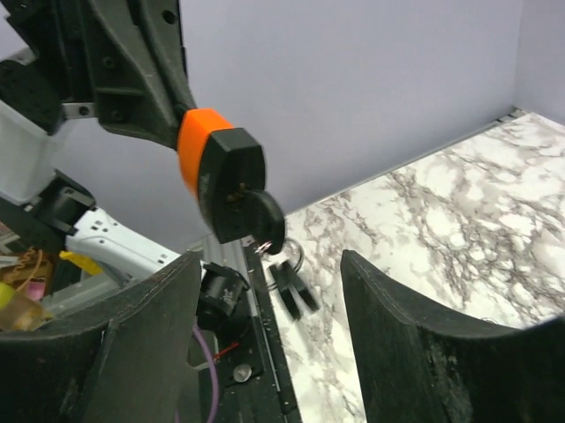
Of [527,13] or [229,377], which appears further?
[527,13]

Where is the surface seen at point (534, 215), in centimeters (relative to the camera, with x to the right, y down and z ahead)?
(43.2, 0.4, 59.3)

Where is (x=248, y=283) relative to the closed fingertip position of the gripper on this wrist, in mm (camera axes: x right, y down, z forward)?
(-67, 122, 550)

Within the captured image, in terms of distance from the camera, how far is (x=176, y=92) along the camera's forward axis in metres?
0.176

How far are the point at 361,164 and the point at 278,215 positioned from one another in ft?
2.464

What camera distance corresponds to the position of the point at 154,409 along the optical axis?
95mm

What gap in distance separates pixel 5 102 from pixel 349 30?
56.1 centimetres

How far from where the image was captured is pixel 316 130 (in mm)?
754

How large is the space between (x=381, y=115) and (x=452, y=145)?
185 mm

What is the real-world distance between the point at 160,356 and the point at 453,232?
62.7 cm

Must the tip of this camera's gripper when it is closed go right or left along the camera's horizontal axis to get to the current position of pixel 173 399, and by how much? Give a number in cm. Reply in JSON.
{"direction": "left", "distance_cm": 3.0}

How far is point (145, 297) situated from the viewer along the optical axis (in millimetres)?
93

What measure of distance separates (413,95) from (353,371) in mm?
587

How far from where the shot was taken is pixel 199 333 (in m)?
0.628

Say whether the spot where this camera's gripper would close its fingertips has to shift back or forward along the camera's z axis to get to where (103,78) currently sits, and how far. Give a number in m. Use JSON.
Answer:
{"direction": "forward", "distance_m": 0.054}

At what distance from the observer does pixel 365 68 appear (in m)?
0.701

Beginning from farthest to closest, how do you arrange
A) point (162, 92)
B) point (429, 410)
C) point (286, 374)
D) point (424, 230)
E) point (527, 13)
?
point (527, 13), point (424, 230), point (286, 374), point (162, 92), point (429, 410)

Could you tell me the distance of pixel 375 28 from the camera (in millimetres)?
659

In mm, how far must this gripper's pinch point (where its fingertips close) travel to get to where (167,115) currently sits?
87

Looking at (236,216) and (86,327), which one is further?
(236,216)

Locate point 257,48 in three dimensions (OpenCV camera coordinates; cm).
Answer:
(-5.0, -30.0, 62.8)

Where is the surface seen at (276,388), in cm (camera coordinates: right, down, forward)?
(-1.2, 26.8, 52.7)

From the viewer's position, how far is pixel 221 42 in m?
0.606

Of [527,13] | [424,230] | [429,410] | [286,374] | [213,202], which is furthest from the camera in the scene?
[527,13]

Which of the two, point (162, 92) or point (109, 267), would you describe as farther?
point (109, 267)

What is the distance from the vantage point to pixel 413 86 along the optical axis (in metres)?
0.753

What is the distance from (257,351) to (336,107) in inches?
19.96
